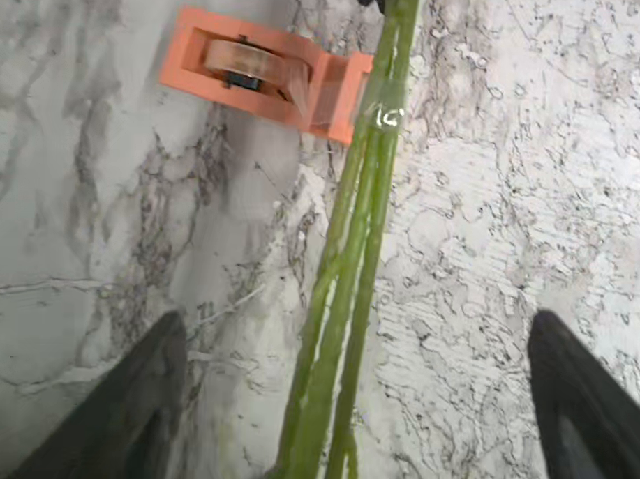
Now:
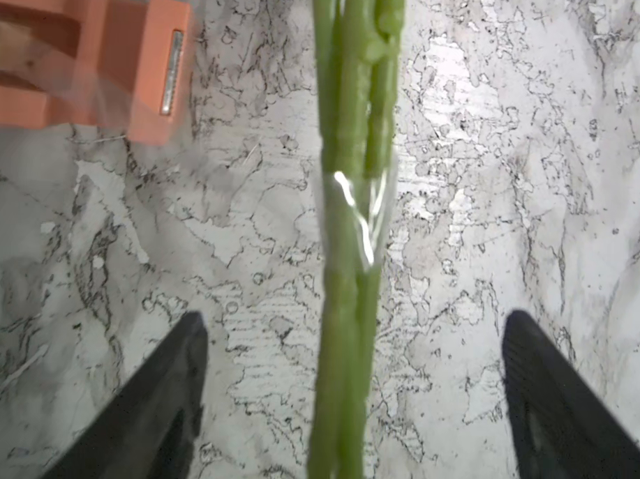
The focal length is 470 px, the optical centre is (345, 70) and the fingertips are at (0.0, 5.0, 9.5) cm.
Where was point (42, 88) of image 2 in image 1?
[290, 100]
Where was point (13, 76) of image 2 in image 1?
[278, 89]
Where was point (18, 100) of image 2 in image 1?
[277, 106]
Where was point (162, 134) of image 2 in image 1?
[346, 137]
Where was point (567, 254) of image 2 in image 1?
out of view
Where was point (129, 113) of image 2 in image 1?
[329, 126]
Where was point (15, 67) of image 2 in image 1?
[279, 83]
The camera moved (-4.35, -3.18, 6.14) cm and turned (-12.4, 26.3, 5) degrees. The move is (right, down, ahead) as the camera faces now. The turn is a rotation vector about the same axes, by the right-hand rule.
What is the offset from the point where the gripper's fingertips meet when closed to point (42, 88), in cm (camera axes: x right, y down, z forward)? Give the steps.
Same point in image 1: (290, 100)
Lens distortion: small
Corrected for the turn = (290, 100) rotated by (12.4, -26.3, -5) degrees = (36, 8)
Disparity in y = 8 - 88 = -80 px
Pixels from centre = 8 - 70 = -62 px
Depth = (focal length * move down - pixels from centre * move ahead) / disparity = (470 * (-3.18) - (-62) * 6.14) / (-80) = (-1494.6 - (-380.68)) / (-80) = -1113.92 / (-80) = 13.9 cm
Right of the camera = (x - centre x) * depth / focal length = (42 - 345) * 13.9 / 470 = -9.0 cm
Down from the camera = (y - centre y) * depth / focal length = (88 - 70) * 13.9 / 470 = 0.5 cm
Offset = (right, down, depth) - fingertips = (-9.0, 0.5, 13.9) - (0.0, 5.0, 9.5) = (-9.0, -4.5, 4.4) cm
Between the fingers? no
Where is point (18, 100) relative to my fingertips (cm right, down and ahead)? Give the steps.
Same point in image 1: (277, 106)
Lens distortion: small
Corrected for the turn = (277, 106) rotated by (12.4, -26.3, -5) degrees = (19, 17)
Disparity in y = 17 - 100 = -83 px
Pixels from centre = 17 - 70 = -53 px
Depth = (focal length * move down - pixels from centre * move ahead) / disparity = (470 * (-3.18) - (-53) * 6.14) / (-83) = (-1494.6 - (-325.42)) / (-83) = -1169.18 / (-83) = 14.1 cm
Right of the camera = (x - centre x) * depth / focal length = (18 - 345) * 14.1 / 470 = -9.8 cm
Down from the camera = (y - centre y) * depth / focal length = (100 - 70) * 14.1 / 470 = 0.9 cm
Offset = (right, down, depth) - fingertips = (-9.8, 0.9, 14.1) - (0.0, 5.0, 9.5) = (-9.8, -4.1, 4.6) cm
Between the fingers? no
